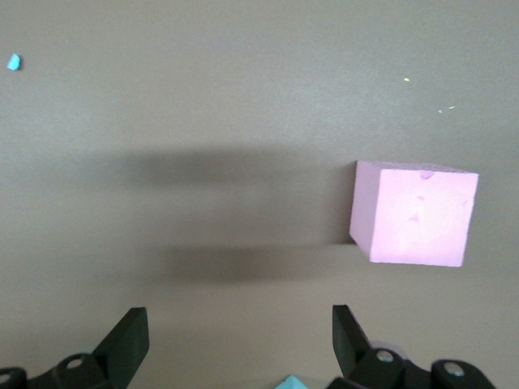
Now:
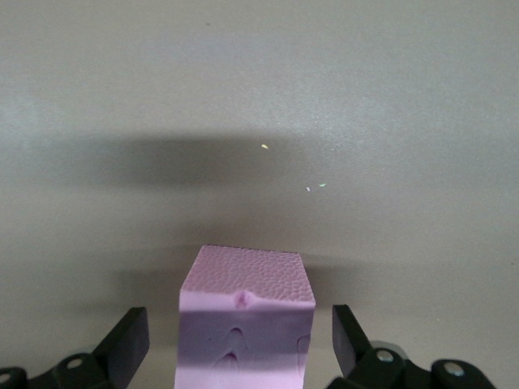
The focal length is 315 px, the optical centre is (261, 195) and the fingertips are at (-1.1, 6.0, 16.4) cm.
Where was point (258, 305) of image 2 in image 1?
[437, 177]
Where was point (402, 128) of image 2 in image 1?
out of view
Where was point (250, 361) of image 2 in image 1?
[429, 222]
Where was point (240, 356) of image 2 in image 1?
[421, 219]
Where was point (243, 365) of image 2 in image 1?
[423, 225]
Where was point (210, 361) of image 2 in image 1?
[399, 224]
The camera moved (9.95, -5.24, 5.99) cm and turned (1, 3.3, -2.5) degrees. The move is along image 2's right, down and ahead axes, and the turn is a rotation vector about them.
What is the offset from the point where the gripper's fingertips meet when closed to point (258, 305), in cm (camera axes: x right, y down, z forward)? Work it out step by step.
Match in image 1: (437, 177)
Lens distortion: small
Without the rotation = (437, 177) rotated by (-1, -3.3, 2.5) degrees = (414, 190)
Parallax in x = 414 - 258 = 156 px
Pixels from centre = 414 - 261 = 153 px
Depth = (focal length * move right - pixels from centre * move ahead) / parallax = (315 * 9.95 - 153 * 5.99) / 156 = (3134.25 - 916.47) / 156 = 2217.78 / 156 = 14.2 cm
Right of the camera = (x - centre x) * depth / focal length = (258 - 261) * 14.2 / 315 = -0.1 cm
Down from the camera = (y - centre y) * depth / focal length = (305 - 195) * 14.2 / 315 = 5.0 cm
From the fingertips = (right, down, depth) - fingertips = (-0.1, 5.0, 14.2) - (-1.1, 6.0, 16.4) = (1.0, -1.0, -2.2) cm
Would the fingertips close on that exact spot? maybe
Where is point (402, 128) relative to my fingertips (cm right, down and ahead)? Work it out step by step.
Match in image 1: out of view, so can't triangulate
Estimated depth ≈ 18.4 cm
Right of the camera = (x - centre x) * depth / focal length = (402 - 261) * 18.4 / 315 = 8.2 cm
Down from the camera = (y - centre y) * depth / focal length = (128 - 195) * 18.4 / 315 = -3.9 cm
From the fingertips = (right, down, depth) - fingertips = (8.2, -3.9, 18.4) - (-1.1, 6.0, 16.4) = (9.3, -9.9, 2.0) cm
Would the fingertips close on that exact spot? no
